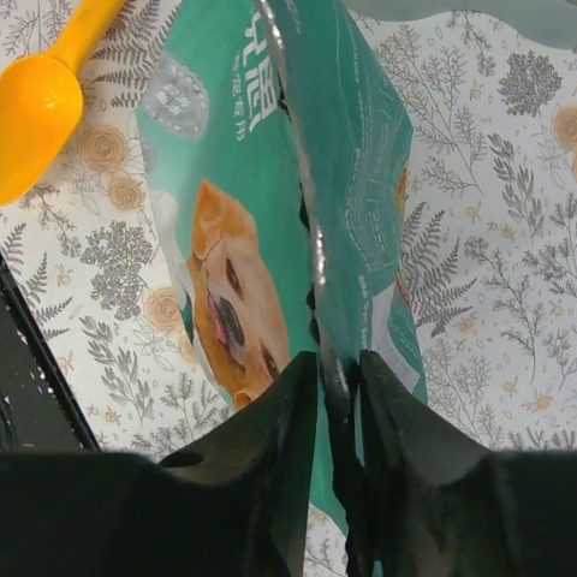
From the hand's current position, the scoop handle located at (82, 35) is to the left.
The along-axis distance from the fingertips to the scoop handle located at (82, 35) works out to 32.2cm.
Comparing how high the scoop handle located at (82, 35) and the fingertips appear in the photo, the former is higher.
